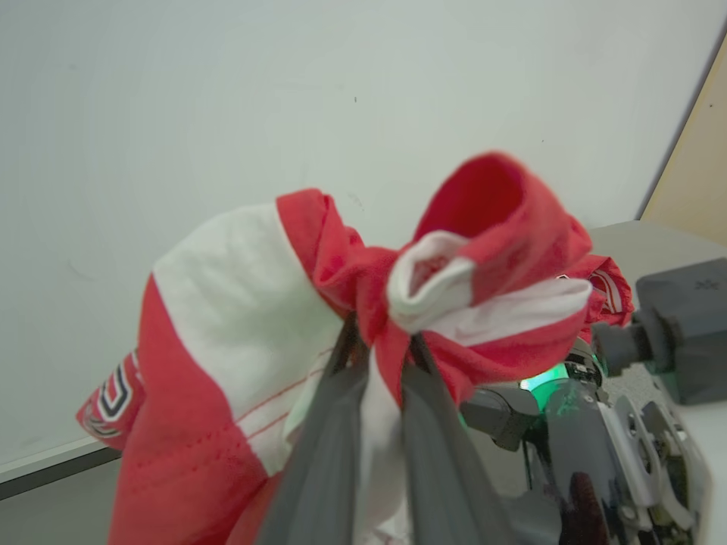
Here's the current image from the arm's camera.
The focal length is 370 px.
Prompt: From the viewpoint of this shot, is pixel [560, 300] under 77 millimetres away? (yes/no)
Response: No

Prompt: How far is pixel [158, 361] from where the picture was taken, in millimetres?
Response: 99

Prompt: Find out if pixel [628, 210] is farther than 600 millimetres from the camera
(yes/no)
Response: Yes

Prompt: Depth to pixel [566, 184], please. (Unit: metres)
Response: 1.070

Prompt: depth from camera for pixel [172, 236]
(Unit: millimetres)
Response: 530

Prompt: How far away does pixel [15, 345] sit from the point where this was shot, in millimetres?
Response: 470

